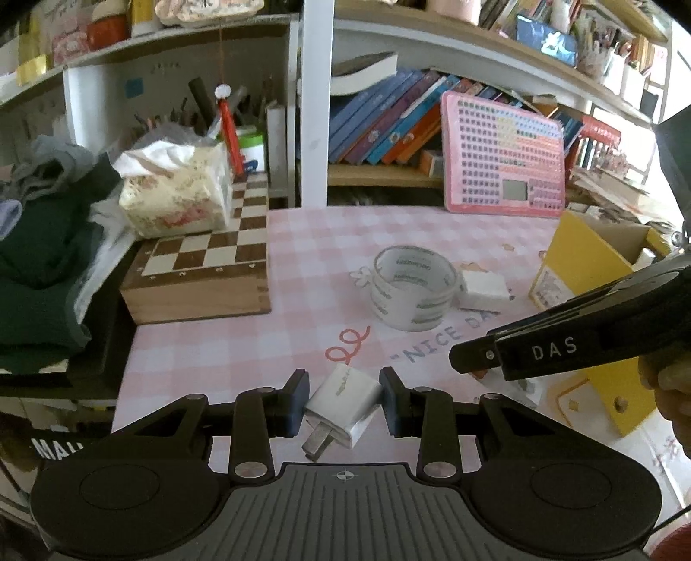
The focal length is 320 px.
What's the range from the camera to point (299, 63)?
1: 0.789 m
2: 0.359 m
2
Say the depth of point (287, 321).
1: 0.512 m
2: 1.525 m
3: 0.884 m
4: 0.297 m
4
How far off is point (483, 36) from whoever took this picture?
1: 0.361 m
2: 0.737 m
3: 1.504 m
1
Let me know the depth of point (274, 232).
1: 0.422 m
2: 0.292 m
1
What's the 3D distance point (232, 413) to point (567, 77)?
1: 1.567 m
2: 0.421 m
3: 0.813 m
3
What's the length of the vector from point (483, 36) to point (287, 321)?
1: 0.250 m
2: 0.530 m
2
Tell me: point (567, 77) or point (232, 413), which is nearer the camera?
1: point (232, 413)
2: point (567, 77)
1
